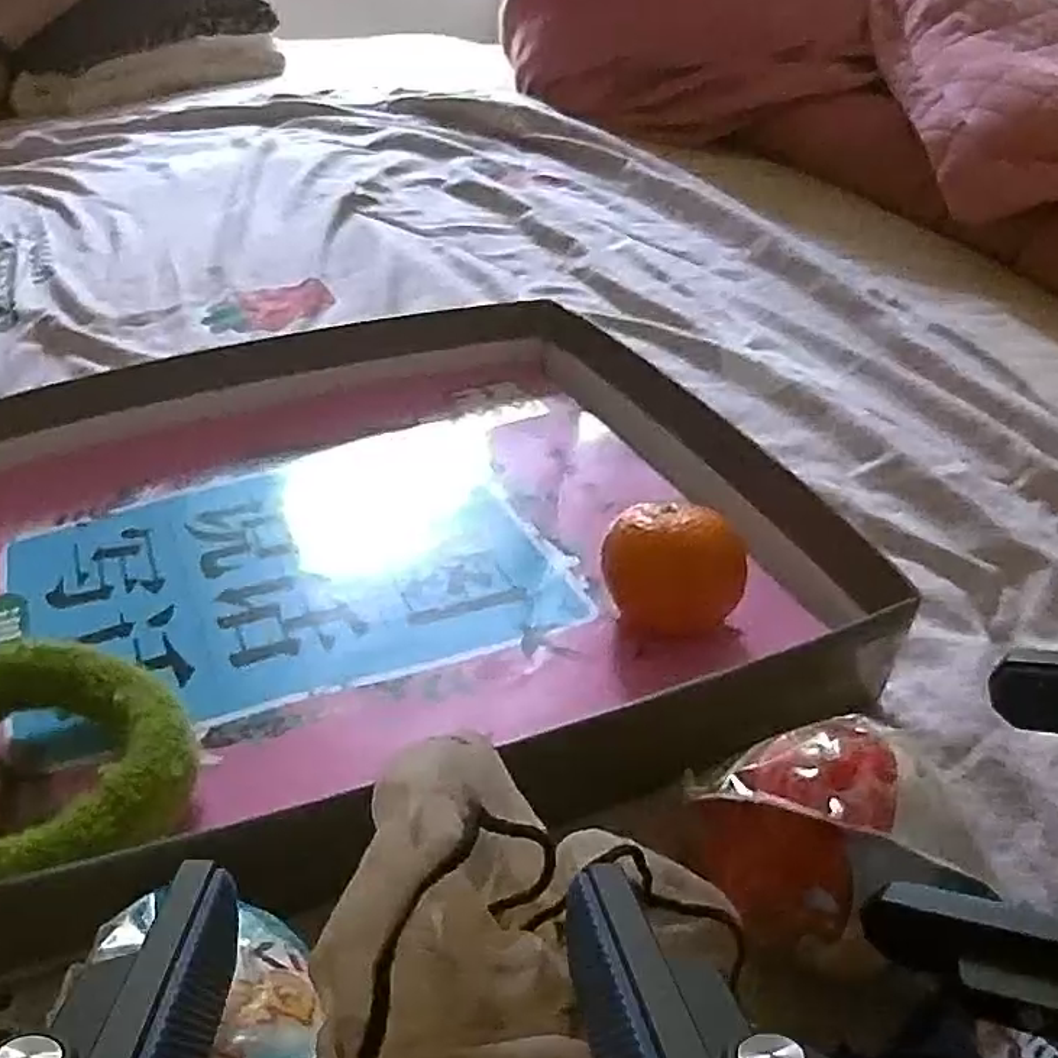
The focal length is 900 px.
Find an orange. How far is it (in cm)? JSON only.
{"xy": [669, 559], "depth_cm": 22.9}
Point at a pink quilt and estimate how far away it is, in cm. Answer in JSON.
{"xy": [942, 89], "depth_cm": 55.1}
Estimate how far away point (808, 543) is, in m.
0.255
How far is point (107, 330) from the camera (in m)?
0.412
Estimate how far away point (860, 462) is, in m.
0.322
